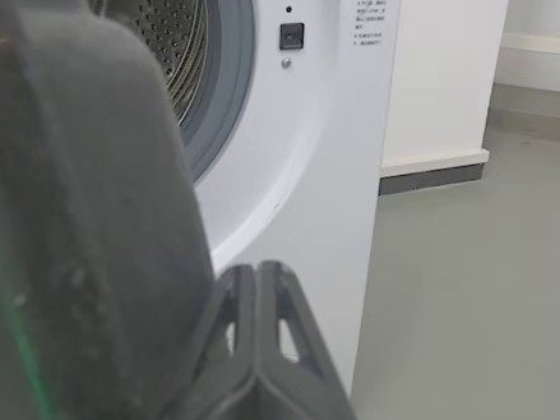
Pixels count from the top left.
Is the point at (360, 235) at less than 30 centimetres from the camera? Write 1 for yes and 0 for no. 0
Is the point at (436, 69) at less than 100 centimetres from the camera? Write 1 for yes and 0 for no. 0
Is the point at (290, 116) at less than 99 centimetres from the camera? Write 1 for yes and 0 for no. 1
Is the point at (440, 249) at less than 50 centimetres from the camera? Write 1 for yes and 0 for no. 0
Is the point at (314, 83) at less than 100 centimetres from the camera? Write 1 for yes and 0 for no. 1
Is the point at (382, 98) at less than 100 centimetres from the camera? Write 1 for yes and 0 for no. 1
